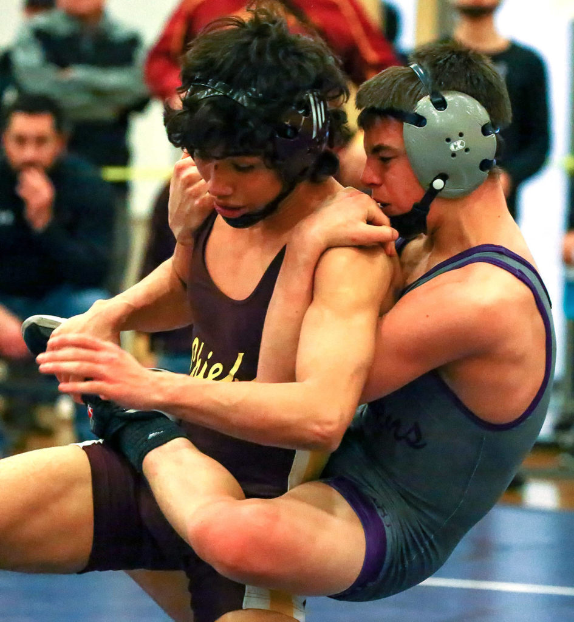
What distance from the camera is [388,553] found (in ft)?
17.0

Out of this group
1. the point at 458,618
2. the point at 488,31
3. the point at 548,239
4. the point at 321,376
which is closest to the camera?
the point at 321,376

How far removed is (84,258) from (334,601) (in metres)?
3.83

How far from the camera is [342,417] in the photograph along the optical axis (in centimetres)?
482

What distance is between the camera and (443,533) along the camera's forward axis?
17.8ft

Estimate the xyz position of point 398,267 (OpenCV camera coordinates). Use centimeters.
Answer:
(26, -10, 550)

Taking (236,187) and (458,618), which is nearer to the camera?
(236,187)

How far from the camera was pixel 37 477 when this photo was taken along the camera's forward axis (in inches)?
207

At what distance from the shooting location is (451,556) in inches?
346

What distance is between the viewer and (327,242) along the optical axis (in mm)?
5090

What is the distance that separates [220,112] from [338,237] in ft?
1.20

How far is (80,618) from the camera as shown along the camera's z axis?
23.5ft

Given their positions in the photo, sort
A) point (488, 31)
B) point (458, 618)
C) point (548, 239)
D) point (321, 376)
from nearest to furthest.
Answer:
point (321, 376)
point (458, 618)
point (488, 31)
point (548, 239)

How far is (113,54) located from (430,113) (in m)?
7.11

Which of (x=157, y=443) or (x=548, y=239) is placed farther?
(x=548, y=239)

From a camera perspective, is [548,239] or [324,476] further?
[548,239]

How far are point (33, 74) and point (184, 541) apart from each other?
7.17 m

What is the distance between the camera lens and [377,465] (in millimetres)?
5449

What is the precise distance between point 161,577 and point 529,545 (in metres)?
3.36

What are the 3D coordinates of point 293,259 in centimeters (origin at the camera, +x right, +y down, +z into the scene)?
(1, -11, 519)

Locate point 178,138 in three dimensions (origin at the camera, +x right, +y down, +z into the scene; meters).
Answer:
(-0.24, -0.38, 5.27)

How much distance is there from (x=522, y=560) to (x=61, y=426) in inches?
179

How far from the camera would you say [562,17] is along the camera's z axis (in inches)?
609
